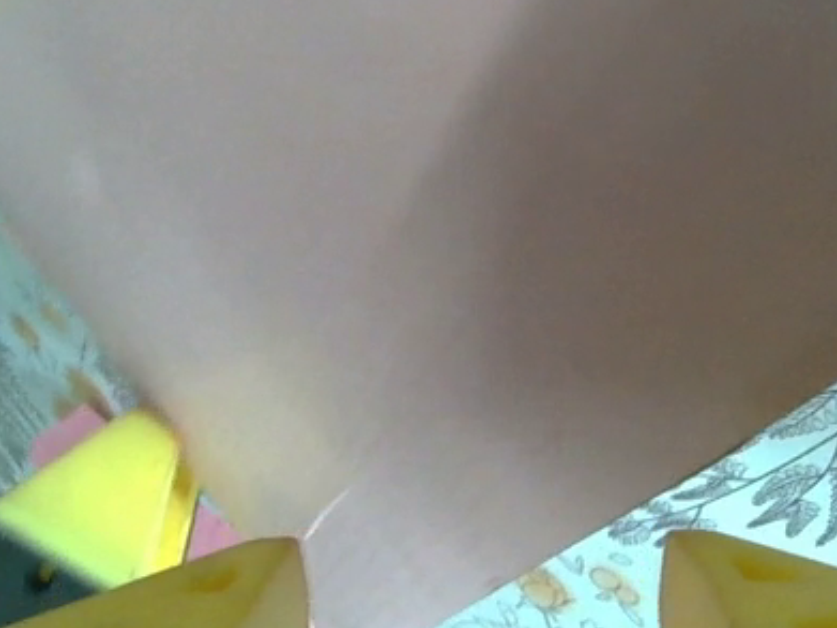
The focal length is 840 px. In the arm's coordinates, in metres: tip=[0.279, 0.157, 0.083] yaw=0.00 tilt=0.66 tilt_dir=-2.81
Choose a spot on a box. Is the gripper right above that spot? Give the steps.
Box: at (491, 170)
Spot straight below the gripper: (581, 452)
Error right in the image ≈ -0.017 m
Error up in the image ≈ 0.034 m
Image right, in the arm's axes = (cos(yaw), sin(yaw)) = (cos(0.00), sin(0.00)) = (1.000, 0.000)
Image up, in the arm's axes = (-sin(yaw), cos(yaw)) = (0.000, 1.000)
Move = error right × image right + error up × image up = -0.017 × (1.000, 0.000) + 0.034 × (0.000, 1.000) = (-0.017, 0.034) m
Goal = tip + move = (0.279, 0.157) + (-0.017, 0.034) = (0.262, 0.191) m
Length of the move = √((-0.017)² + 0.034²) = 0.038 m
Lined up (within 0.02 m)? 0.038 ≥ 0.02, so no
